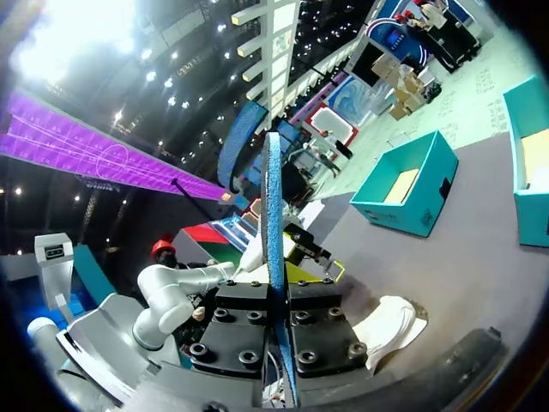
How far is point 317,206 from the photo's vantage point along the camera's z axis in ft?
17.89

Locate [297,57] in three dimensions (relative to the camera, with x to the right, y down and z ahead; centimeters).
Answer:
(90.9, -680.4, 687.5)

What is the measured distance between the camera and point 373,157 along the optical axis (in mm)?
3839

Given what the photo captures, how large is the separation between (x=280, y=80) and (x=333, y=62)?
3197mm

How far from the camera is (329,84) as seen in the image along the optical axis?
7870mm

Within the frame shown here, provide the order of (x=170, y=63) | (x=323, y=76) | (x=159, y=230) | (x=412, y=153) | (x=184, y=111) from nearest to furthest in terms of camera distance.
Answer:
(x=412, y=153) < (x=170, y=63) < (x=184, y=111) < (x=159, y=230) < (x=323, y=76)

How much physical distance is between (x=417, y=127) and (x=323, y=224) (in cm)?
292.1

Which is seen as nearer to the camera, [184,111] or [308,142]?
[184,111]

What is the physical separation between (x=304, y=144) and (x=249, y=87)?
12.253 feet

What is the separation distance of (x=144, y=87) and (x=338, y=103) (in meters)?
7.98

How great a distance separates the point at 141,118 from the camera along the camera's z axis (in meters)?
4.39

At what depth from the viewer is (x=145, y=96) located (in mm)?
3922

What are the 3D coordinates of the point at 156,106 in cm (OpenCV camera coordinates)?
(-409.2, -307.0, 452.9)

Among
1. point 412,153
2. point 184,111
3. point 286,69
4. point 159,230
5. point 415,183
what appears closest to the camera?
point 415,183

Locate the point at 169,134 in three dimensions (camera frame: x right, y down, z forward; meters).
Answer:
(-4.224, -2.446, 5.841)

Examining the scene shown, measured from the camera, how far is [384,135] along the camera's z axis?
13.185 feet

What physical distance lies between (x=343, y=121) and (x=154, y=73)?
311.89 inches

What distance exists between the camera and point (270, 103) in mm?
8106

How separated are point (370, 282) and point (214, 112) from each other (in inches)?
318.09

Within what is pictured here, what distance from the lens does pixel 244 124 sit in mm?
7718

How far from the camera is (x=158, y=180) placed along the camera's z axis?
6587 millimetres

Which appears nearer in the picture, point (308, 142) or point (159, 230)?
point (159, 230)

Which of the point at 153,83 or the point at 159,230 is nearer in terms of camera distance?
the point at 153,83
